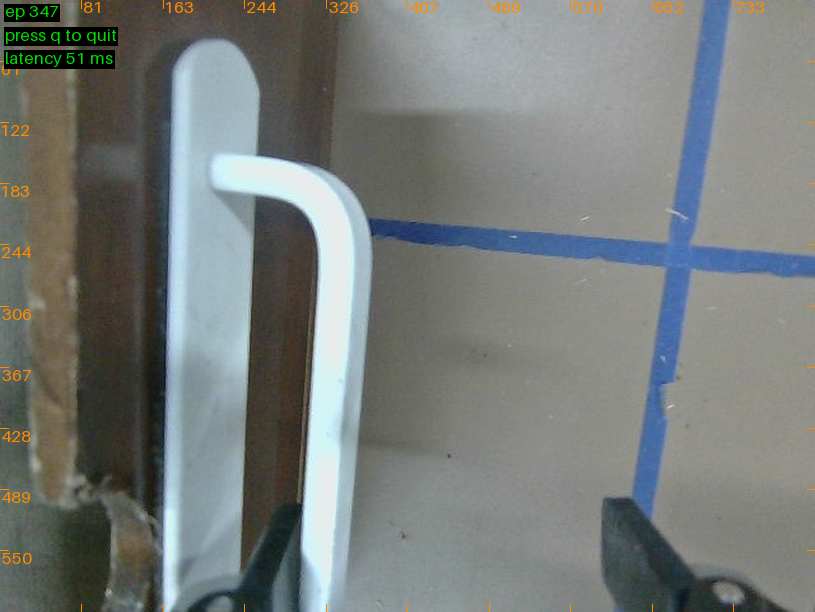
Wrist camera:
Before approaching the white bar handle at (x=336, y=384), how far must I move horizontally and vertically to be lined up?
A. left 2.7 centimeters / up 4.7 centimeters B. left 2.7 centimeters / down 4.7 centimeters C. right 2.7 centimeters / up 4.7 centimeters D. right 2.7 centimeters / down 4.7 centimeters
A. left 2.7 centimeters / up 4.7 centimeters

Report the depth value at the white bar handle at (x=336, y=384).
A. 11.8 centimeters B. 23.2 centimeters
A. 11.8 centimeters

